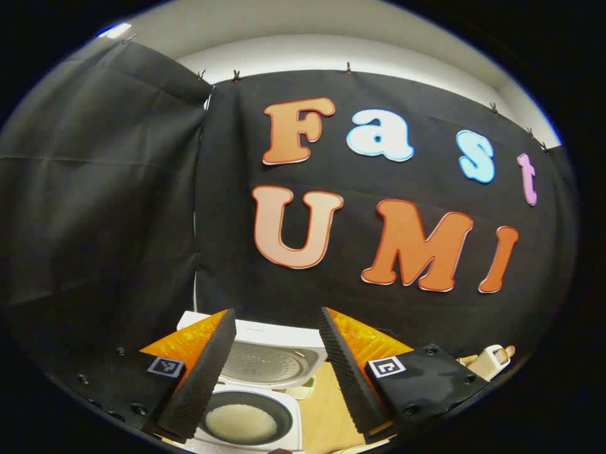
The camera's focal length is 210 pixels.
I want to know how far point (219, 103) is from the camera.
77.2 centimetres
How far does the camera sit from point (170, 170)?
63.0 centimetres
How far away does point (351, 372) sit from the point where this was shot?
6.9 centimetres
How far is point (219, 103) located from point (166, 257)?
87.0 centimetres
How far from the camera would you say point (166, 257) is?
66.2 centimetres
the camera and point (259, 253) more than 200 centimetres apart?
no
